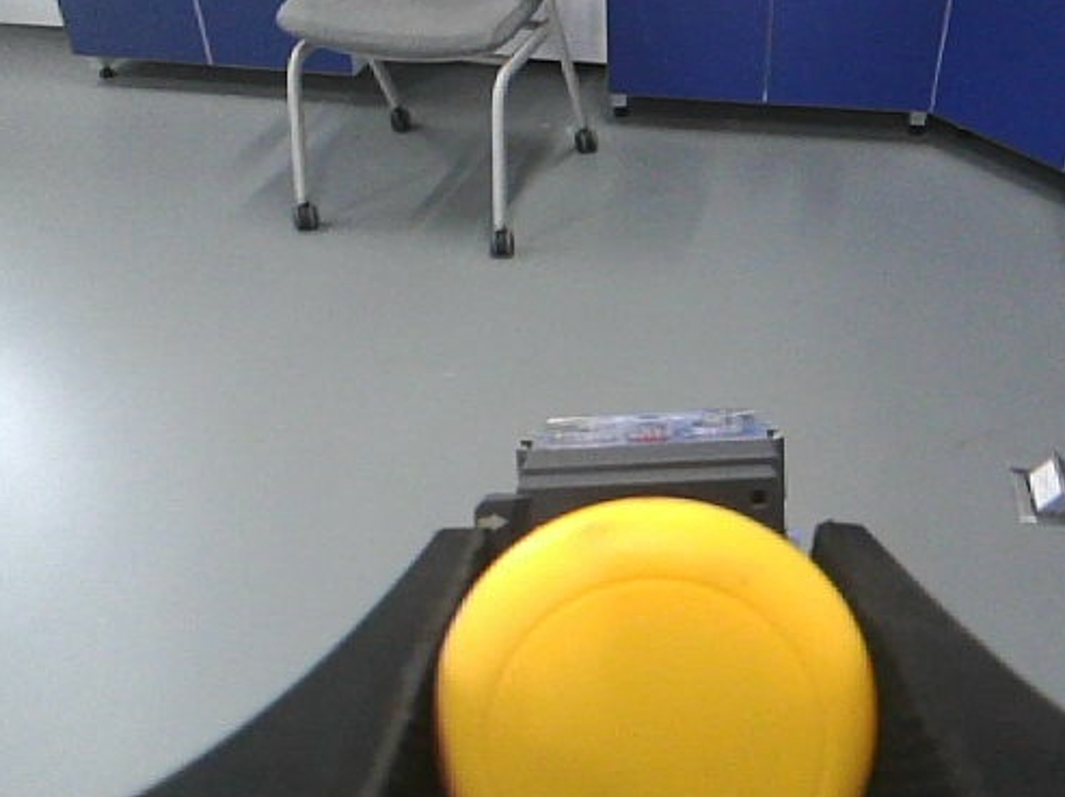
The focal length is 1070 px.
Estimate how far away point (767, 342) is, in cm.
193.9
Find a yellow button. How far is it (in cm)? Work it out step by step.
Position in the image: (657, 687)
Endpoints: (437, 694), (873, 694)
Size in the image = 873 - 437 = 436 px
Real size: about 3.7 cm
Distance from the camera = focal length * real size / size in the image = 1070 * 3.7 / 436 = 9.1 cm
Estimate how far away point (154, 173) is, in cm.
249.4
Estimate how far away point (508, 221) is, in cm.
230.5
